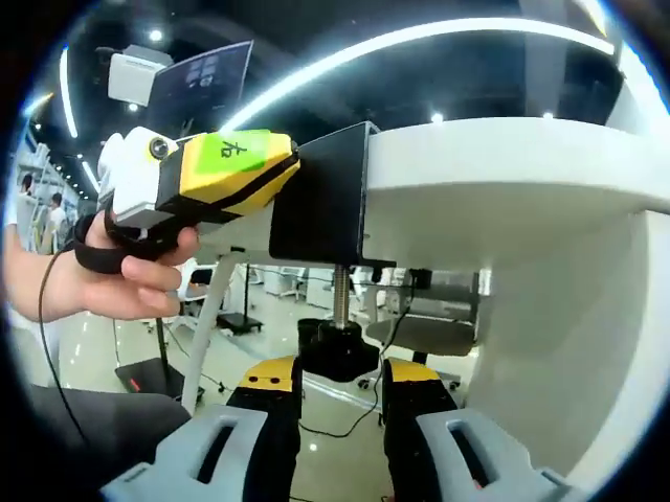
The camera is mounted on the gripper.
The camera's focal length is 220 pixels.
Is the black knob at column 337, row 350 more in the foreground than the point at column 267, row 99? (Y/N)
Y
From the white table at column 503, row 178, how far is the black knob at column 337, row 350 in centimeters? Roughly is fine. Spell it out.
nine centimetres
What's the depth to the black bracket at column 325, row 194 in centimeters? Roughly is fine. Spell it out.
eight centimetres
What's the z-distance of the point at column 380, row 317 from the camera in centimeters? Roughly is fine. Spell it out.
one hundred eight centimetres
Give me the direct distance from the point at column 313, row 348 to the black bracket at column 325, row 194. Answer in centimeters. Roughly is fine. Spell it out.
seven centimetres
